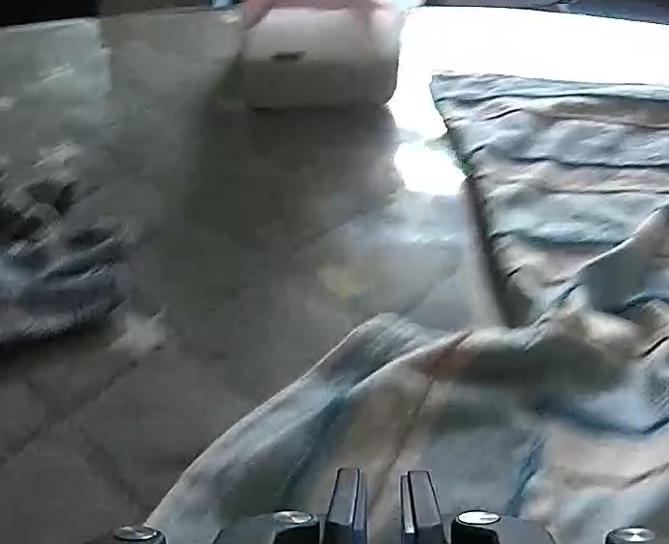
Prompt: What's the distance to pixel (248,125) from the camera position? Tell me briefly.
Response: The range from the camera to pixel (248,125) is 14.9 inches.

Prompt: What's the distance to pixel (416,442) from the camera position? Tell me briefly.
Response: The range from the camera to pixel (416,442) is 8.0 inches.

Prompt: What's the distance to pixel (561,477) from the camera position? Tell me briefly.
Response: The range from the camera to pixel (561,477) is 7.6 inches.

